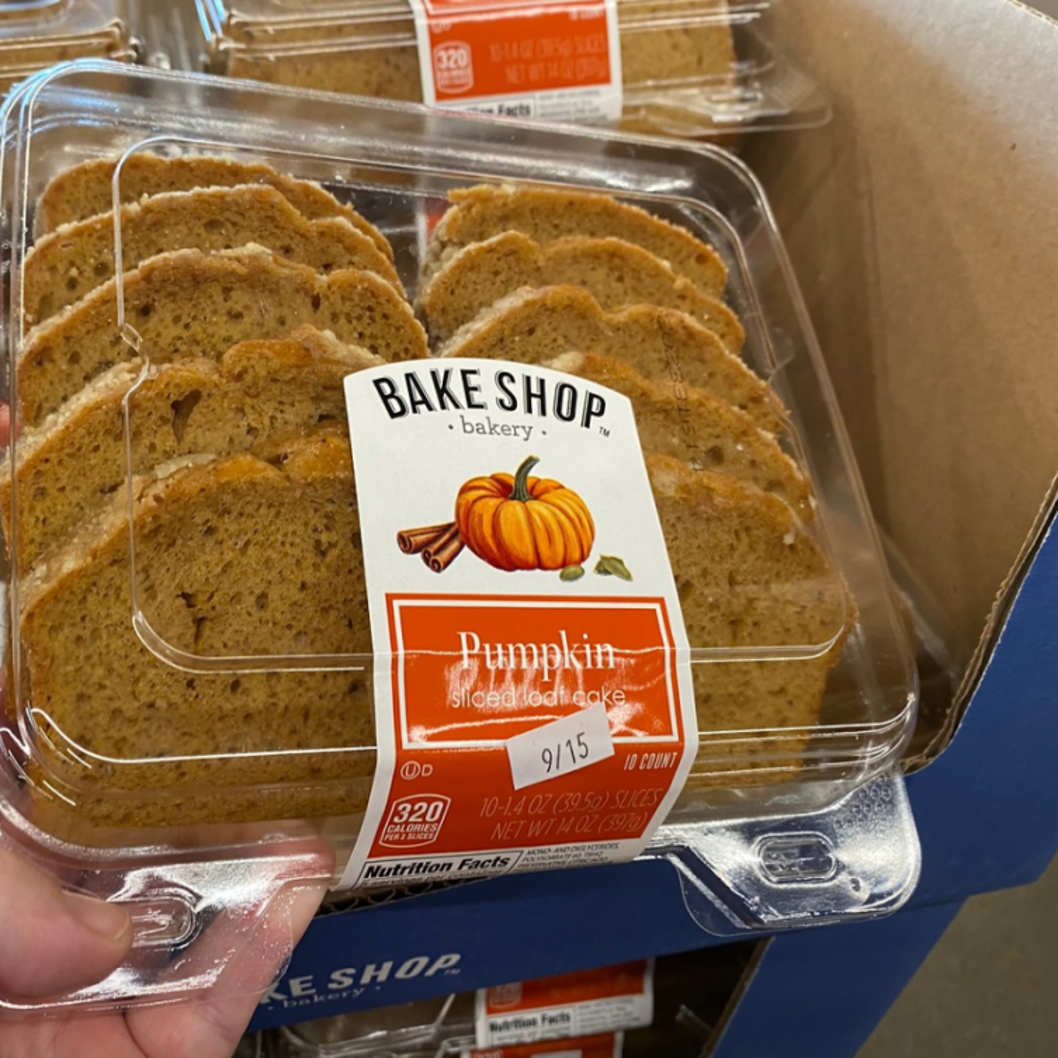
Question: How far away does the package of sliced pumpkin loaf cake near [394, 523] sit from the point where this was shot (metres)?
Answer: About 0.233 m.

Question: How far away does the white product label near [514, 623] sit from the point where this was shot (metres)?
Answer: About 0.231 m.

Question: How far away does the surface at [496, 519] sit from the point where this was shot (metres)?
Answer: About 0.236 m.

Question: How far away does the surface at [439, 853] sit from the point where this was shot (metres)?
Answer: About 0.236 m.

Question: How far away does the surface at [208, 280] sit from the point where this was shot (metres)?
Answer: About 0.253 m.

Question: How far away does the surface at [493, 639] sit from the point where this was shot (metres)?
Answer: About 0.229 m.

